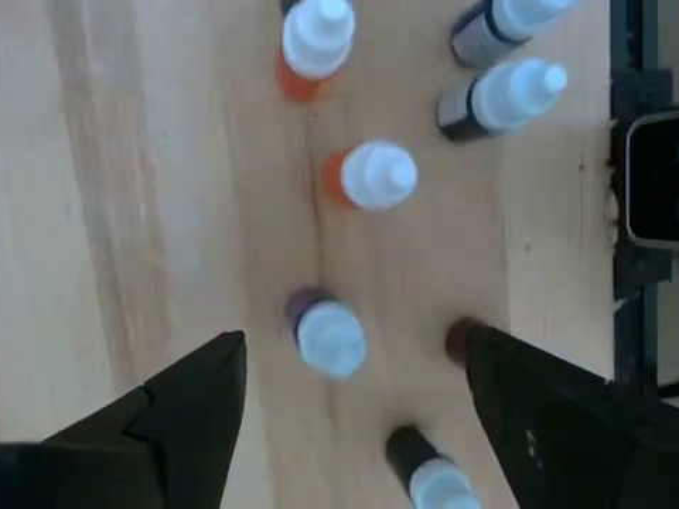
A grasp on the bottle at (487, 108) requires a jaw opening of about 0.017 m.
